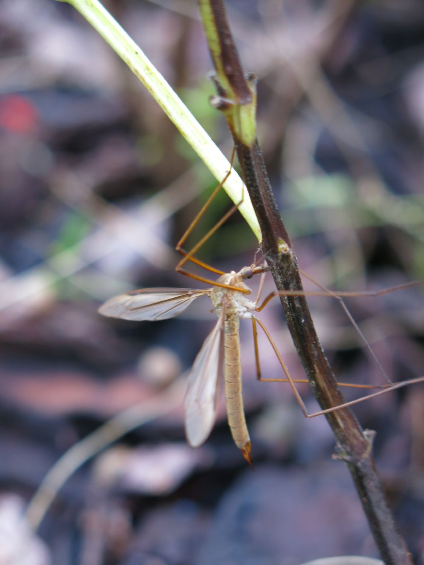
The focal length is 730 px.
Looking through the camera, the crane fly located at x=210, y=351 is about 70 mm away.
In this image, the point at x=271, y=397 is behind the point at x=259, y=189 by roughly 51 mm.
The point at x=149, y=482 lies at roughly 95 mm from the camera.
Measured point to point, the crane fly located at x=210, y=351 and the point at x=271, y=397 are 37 mm apart.
